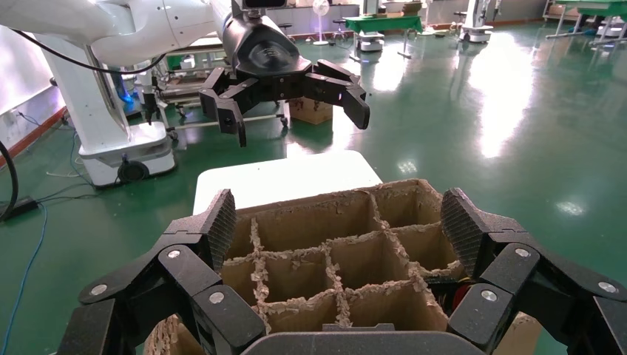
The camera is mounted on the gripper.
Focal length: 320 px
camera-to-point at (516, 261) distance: 10 centimetres
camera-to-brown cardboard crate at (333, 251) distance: 45 centimetres
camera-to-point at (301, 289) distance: 46 centimetres
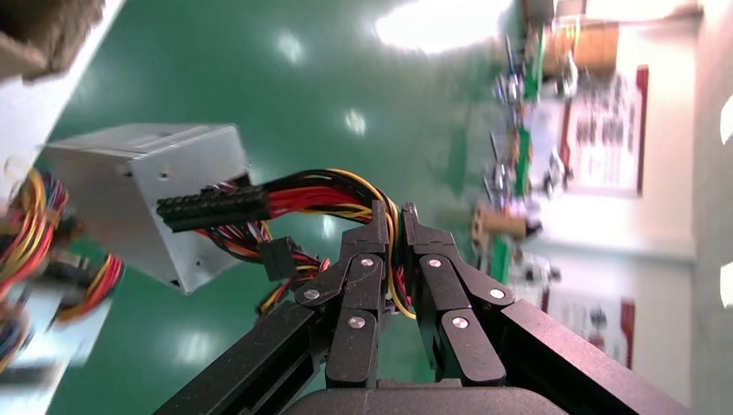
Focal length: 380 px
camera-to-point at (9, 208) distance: 36 centimetres
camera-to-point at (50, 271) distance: 36 centimetres
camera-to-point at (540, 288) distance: 559 centimetres
